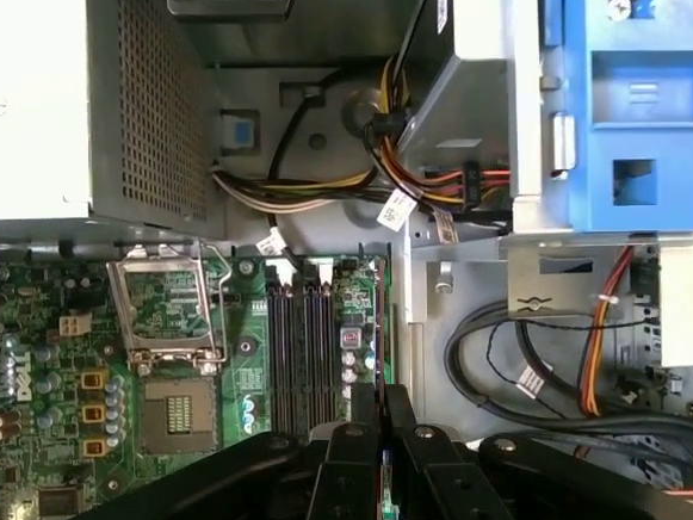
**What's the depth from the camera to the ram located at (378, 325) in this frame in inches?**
10.1

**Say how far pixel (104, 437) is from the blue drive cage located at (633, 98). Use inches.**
10.9

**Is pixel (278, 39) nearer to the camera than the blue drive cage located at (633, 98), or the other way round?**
blue drive cage located at (633, 98)

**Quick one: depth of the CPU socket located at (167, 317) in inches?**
10.1

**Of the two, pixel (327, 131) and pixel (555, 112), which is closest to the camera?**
pixel (555, 112)

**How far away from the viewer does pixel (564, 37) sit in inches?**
4.5

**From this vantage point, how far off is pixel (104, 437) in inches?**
9.9

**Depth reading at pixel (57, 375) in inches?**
10.0

